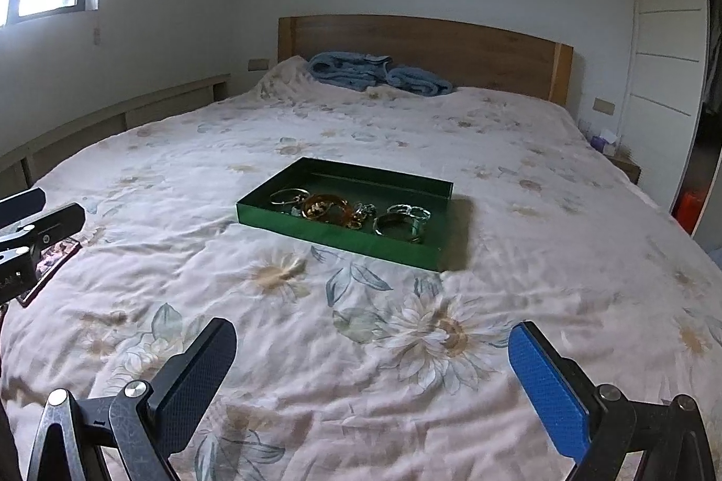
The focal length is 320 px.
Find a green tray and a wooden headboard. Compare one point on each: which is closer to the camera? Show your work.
Green tray: pixel (355, 183), depth: about 60.5 cm
Wooden headboard: pixel (471, 55), depth: about 164.5 cm
Compare the depths: 60.5 < 164.5
Closer: green tray
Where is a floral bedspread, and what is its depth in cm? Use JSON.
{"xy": [369, 414], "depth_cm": 22.9}
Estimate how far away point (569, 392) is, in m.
0.065
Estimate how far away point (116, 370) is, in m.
0.220
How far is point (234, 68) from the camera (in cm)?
202.2
